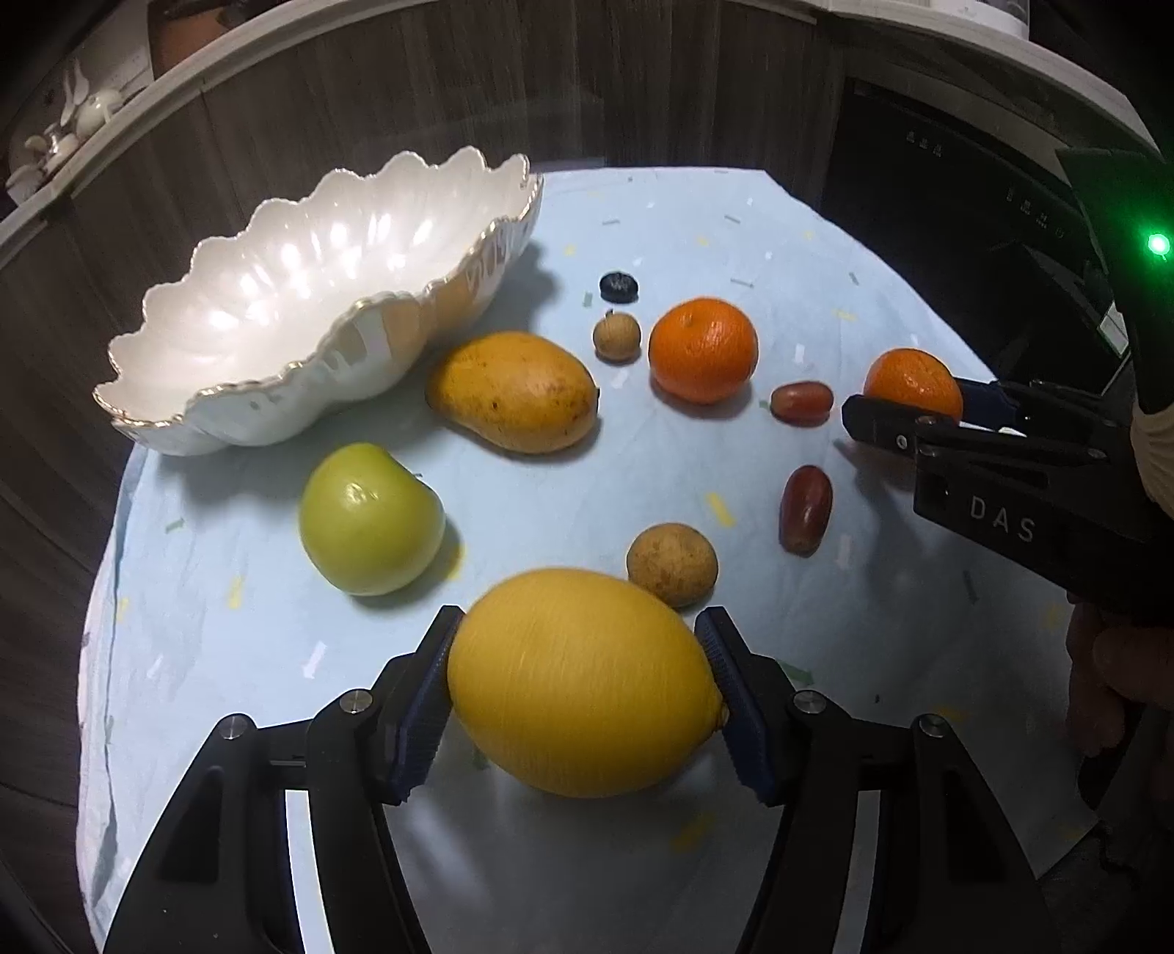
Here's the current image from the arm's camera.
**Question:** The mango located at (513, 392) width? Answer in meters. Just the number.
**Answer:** 0.045

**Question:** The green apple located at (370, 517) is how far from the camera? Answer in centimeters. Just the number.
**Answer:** 11.8

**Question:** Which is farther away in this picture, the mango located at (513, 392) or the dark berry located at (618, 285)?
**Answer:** dark berry

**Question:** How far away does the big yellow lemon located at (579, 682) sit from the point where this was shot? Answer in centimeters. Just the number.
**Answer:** 7.4

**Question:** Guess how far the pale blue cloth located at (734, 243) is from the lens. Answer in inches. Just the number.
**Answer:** 10.8

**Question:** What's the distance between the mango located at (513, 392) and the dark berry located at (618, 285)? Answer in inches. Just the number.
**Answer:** 4.6

